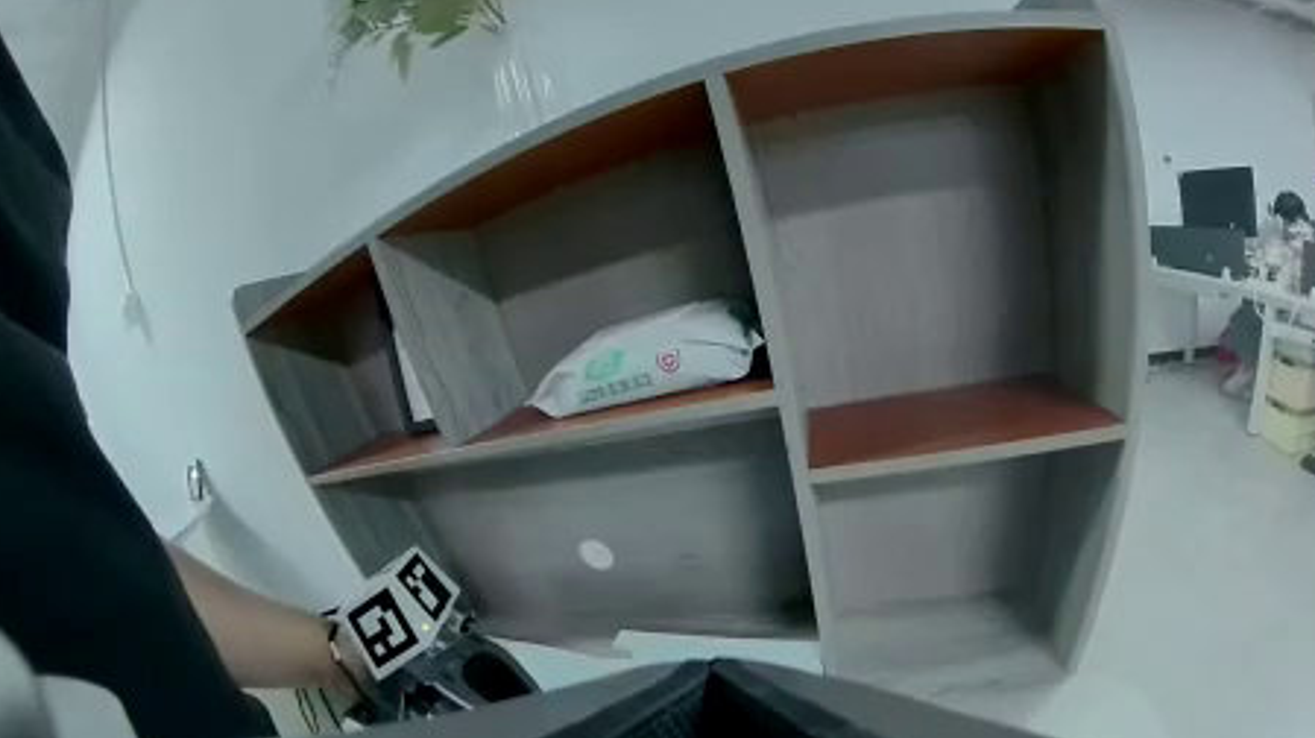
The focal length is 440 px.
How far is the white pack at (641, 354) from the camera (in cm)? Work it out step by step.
True size ≈ 6.5 cm
Endpoints: (634, 320), (651, 401)
Apparent size = sqrt((651 - 634)^2 + (401 - 320)^2) = 83 px
Distance from the camera = focal length * true size / apparent size = 440 * 6.5 / 83 = 34.5 cm
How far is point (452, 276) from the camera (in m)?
0.39
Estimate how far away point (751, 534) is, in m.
0.51
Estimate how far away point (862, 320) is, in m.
0.39
